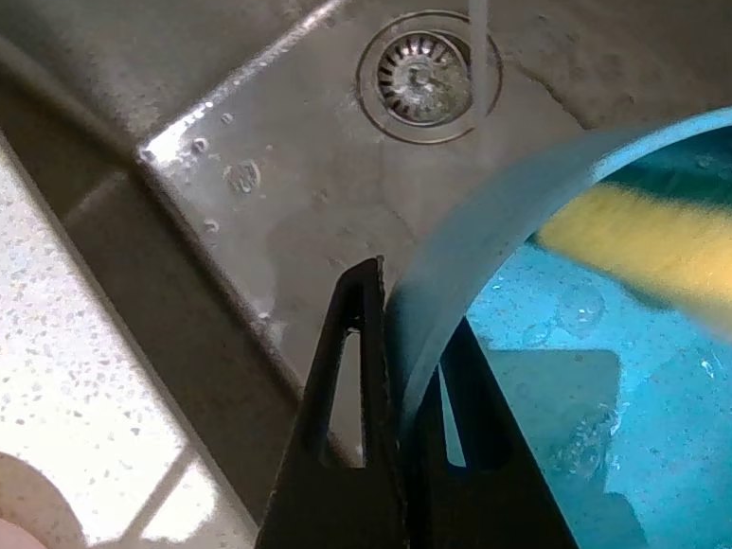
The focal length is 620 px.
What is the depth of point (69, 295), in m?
0.265
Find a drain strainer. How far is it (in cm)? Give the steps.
Location: (413, 71)
Endpoints: (357, 81), (469, 75)
Size in pixels = √((469 - 357)² + (81 - 75)²) = 112 px
Physical size ≈ 8.5 cm
Distance from the camera = focal length × physical size / size in pixels = 620 × 8.5 / 112 = 47.1 cm
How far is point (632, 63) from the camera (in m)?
0.456
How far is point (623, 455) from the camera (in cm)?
15.0
